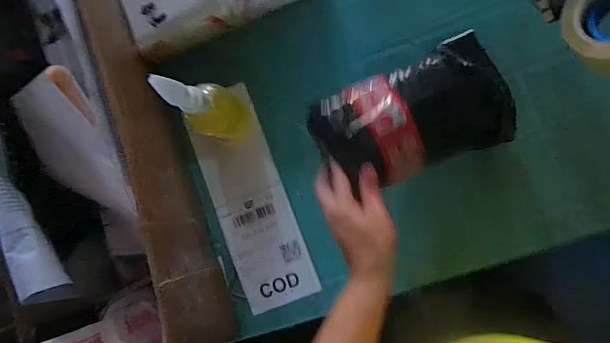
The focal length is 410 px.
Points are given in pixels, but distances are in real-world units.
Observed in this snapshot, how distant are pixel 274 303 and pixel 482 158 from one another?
32.6cm

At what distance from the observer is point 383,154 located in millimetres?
410

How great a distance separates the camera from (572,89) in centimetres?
46.4

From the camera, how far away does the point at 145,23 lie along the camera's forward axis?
0.544m

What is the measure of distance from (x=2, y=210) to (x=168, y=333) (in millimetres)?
201

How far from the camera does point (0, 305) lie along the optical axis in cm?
47.5

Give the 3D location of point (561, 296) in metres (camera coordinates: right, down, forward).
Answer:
(0.315, 0.153, 0.477)

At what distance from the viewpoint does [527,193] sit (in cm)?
49.1

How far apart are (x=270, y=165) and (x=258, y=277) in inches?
5.88

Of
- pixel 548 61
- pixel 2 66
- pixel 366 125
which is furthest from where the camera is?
pixel 2 66

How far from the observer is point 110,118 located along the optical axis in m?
0.453

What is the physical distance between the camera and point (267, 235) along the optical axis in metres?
0.554

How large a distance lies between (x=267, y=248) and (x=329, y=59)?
265 mm

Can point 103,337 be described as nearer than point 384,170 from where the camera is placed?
No

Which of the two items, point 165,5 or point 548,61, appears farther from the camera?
point 165,5

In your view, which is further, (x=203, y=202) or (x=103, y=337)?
(x=203, y=202)

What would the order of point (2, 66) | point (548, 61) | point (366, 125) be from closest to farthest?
point (366, 125) < point (548, 61) < point (2, 66)

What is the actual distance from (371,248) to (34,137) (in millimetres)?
412

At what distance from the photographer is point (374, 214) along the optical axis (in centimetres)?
38.2

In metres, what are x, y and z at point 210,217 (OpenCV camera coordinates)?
(-0.125, 0.063, 0.571)

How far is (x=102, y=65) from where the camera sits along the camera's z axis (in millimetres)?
459

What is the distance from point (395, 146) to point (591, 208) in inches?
10.27

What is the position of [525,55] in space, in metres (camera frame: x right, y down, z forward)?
(0.272, -0.142, 0.484)
